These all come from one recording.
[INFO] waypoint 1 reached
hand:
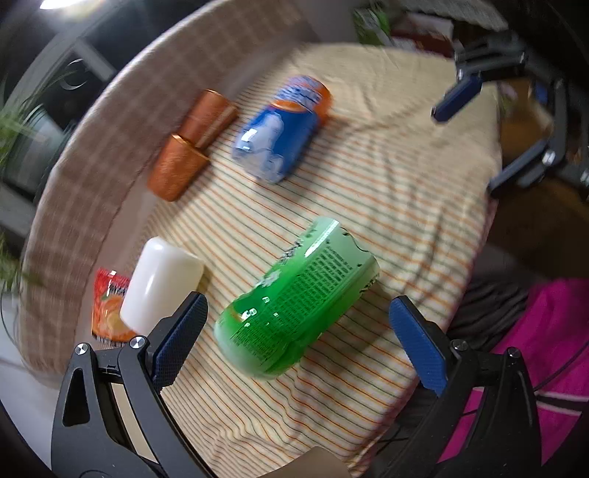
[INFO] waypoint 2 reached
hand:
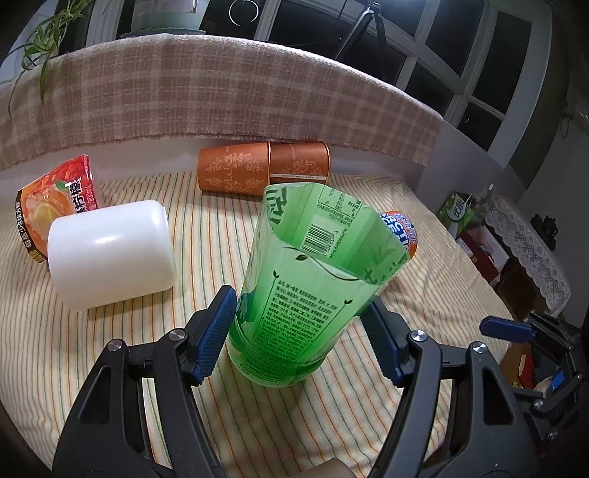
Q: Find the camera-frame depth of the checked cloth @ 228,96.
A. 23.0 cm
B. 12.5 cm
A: A
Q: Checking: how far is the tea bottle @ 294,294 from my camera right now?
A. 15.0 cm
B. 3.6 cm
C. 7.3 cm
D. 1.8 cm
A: C
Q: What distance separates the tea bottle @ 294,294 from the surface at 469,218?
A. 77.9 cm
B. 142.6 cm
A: A
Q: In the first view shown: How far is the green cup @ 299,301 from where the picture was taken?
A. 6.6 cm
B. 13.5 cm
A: B
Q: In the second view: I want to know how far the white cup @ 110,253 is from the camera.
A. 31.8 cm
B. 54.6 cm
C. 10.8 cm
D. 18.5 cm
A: C
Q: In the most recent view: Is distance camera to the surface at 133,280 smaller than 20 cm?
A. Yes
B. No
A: A
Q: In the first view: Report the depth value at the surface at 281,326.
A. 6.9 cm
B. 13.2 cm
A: B
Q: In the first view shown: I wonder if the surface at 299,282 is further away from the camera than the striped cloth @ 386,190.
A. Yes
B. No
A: B
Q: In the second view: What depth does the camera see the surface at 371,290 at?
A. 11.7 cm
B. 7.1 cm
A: B
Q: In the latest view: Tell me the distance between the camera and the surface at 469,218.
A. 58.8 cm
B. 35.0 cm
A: A
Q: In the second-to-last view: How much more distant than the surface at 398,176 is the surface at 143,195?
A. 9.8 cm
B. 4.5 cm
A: A
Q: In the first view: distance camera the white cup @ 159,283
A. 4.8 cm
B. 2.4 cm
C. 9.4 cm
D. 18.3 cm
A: D
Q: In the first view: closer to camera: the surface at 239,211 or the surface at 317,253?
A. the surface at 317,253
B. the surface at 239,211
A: A
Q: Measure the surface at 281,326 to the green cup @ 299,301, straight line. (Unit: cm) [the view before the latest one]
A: 2.0 cm
